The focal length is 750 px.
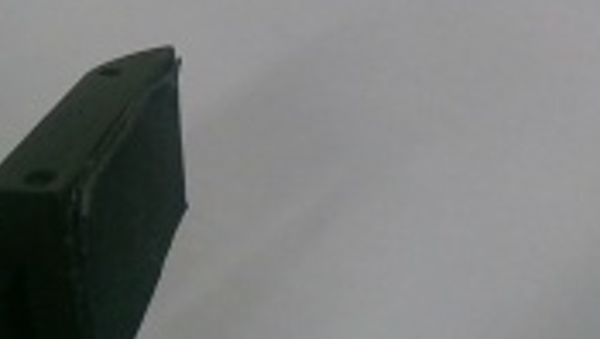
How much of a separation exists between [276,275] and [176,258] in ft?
0.073

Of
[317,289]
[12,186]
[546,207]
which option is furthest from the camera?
[546,207]

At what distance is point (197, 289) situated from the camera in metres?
0.166

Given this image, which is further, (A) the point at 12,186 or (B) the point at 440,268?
(B) the point at 440,268

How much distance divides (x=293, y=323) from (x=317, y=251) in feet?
0.057

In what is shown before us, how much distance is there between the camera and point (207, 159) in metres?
0.177

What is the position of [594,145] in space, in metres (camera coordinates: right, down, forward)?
(0.084, -0.007, 0.207)

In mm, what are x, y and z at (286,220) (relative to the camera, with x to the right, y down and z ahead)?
(-3, 12, 176)

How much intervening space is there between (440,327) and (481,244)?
0.024 meters

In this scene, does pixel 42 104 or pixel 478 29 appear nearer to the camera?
pixel 42 104

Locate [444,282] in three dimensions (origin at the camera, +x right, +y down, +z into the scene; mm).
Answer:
(35, 27, 180)

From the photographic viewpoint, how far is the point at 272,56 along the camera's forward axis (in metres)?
0.192

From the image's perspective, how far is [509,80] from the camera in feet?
0.684

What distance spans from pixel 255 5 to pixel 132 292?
12.4 cm

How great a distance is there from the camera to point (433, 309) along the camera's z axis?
177 millimetres

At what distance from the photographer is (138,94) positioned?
92 mm

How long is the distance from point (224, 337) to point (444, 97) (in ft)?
0.283

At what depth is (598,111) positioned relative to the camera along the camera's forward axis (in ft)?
0.695

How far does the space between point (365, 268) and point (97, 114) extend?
0.102 metres

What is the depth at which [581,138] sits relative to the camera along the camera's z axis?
207mm

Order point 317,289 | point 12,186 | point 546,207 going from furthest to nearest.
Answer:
1. point 546,207
2. point 317,289
3. point 12,186

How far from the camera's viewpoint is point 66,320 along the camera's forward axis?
76mm

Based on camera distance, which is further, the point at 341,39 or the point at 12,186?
the point at 341,39
